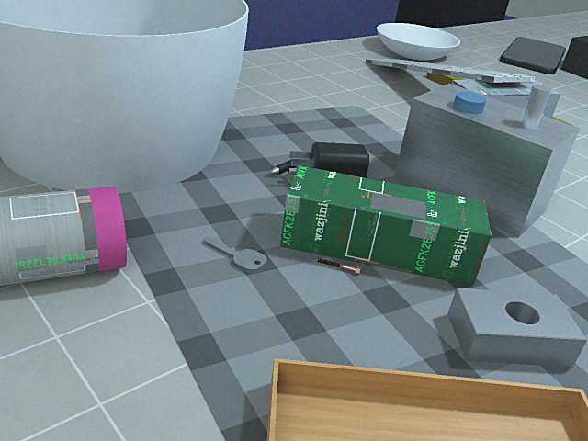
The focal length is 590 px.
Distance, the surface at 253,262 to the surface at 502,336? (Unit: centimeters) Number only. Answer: 15
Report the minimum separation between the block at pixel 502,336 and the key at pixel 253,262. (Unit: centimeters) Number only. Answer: 11
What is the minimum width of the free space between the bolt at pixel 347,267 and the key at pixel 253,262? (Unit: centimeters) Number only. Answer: 3
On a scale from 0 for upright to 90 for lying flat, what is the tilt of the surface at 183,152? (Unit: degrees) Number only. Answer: 15
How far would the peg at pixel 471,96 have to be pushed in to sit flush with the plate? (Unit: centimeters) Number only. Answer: 1
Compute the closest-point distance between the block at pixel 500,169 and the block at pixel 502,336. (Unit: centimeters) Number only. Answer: 9
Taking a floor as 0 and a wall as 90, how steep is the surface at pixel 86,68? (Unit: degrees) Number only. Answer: 87
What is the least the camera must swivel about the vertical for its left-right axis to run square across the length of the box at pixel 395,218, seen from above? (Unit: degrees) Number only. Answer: 84
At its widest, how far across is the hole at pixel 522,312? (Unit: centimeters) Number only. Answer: 2
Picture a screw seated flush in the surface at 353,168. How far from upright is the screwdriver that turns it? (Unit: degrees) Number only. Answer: 88
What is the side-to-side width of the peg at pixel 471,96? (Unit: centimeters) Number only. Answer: 2
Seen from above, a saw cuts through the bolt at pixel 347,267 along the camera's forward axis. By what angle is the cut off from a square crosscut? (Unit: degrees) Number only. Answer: 16
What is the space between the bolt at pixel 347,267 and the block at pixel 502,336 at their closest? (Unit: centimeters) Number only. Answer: 6
